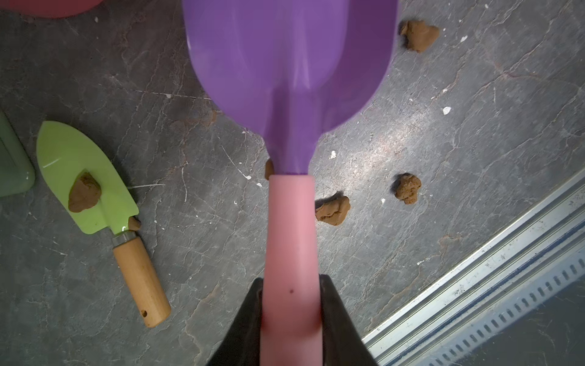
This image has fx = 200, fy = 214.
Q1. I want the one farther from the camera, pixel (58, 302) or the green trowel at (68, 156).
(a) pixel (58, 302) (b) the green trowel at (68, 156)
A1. a

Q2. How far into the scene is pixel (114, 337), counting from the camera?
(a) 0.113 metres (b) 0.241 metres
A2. b

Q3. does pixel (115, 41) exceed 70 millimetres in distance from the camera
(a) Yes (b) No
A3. a

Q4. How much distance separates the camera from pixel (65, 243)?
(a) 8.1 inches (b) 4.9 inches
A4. a

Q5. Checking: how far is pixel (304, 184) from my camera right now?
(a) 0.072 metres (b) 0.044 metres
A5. a

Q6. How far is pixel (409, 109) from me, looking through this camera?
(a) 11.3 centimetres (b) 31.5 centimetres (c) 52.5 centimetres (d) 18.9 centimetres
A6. d

